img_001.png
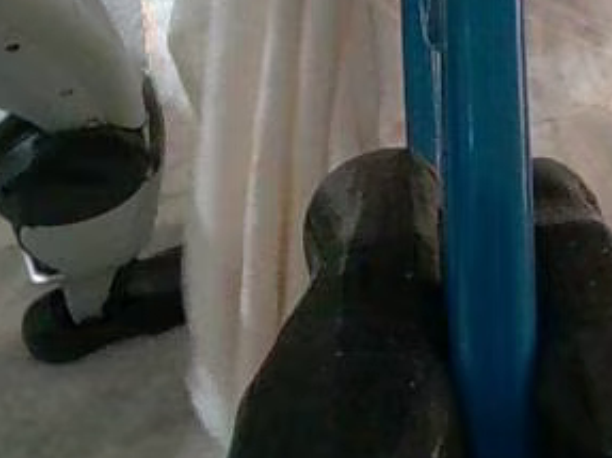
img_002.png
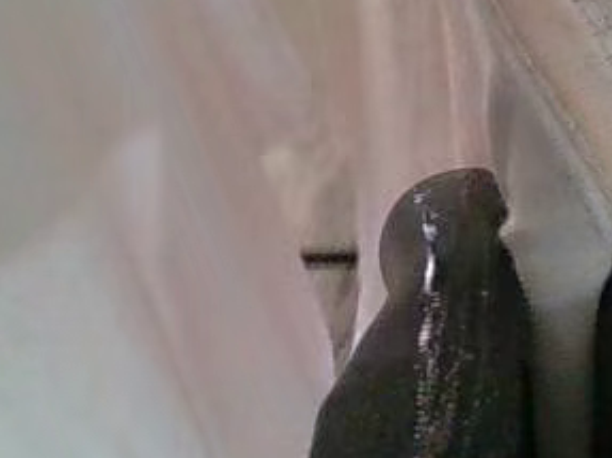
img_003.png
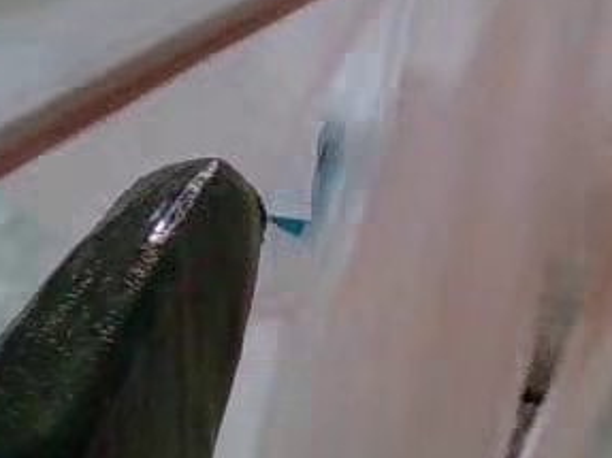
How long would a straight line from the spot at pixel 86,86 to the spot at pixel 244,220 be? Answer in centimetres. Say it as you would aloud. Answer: fourteen centimetres
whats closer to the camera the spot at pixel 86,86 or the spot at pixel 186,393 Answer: the spot at pixel 186,393
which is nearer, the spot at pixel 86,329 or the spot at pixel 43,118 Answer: the spot at pixel 86,329
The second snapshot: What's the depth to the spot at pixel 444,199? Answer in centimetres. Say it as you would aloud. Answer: seven centimetres
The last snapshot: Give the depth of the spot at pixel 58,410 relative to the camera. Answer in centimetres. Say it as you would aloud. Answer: six centimetres
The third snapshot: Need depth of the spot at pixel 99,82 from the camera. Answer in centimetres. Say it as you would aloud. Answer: twenty-two centimetres
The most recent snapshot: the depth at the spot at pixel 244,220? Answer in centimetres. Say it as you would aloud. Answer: ten centimetres
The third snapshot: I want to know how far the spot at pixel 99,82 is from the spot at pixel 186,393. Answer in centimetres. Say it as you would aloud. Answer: sixteen centimetres
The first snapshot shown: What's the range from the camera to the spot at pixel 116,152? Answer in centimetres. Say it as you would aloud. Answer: forty-six centimetres
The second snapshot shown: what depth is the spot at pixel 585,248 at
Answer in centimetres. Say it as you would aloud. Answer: seven centimetres
